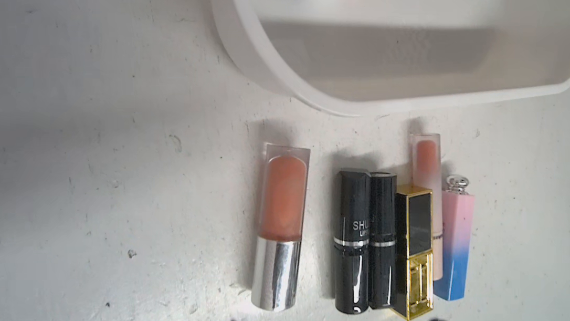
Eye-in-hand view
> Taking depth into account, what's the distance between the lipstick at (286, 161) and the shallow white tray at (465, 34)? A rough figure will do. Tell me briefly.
About 7 in, straight-line.
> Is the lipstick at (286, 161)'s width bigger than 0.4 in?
Yep
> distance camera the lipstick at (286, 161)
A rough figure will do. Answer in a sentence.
The camera is 7 in from the lipstick at (286, 161).
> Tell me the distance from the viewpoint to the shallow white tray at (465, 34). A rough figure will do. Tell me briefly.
Looks like 11 in.
